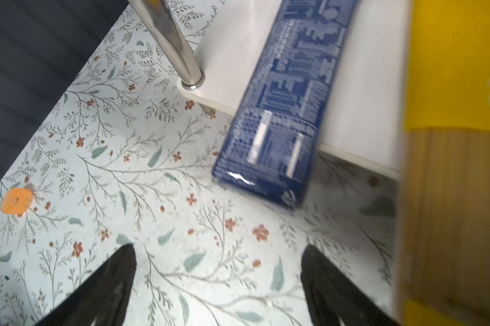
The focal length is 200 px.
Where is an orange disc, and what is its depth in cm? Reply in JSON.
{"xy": [17, 200], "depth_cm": 32.7}
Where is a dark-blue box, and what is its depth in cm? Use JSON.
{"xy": [293, 90], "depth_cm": 16.2}
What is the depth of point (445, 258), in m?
0.11
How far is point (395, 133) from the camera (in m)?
0.17
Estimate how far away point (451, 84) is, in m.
0.14
